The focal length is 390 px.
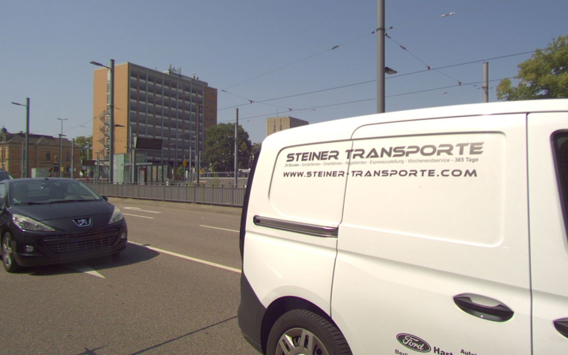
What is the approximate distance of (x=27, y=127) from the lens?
131 ft

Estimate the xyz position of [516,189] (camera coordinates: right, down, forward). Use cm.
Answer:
(95, 5, 156)

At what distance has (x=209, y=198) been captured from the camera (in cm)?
1788

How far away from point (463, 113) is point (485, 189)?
418 mm

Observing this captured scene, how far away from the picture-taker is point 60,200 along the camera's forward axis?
26.1 feet

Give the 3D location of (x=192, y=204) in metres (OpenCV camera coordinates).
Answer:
(-4.30, 1.22, 18.67)

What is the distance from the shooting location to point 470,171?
1630mm

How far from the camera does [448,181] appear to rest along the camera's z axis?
65.8 inches

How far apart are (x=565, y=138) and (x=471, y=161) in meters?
0.35

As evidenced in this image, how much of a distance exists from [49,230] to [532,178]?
20.8 feet

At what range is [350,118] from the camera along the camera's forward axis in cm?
227

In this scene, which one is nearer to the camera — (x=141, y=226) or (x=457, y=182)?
(x=457, y=182)

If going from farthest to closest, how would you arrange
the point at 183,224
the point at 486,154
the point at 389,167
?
1. the point at 183,224
2. the point at 389,167
3. the point at 486,154

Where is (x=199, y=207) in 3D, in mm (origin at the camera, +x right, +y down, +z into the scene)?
(-3849, 1326, 18097)

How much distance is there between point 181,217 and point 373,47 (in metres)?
13.7

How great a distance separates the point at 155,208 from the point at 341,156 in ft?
62.3

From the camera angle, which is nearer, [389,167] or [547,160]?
[547,160]

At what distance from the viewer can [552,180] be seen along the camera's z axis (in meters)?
1.50

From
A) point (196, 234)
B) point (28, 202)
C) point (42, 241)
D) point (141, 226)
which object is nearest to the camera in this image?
point (42, 241)

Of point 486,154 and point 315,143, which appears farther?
point 315,143

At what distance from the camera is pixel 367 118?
219cm

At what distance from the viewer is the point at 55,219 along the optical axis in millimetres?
6083

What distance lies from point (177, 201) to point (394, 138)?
18490 millimetres
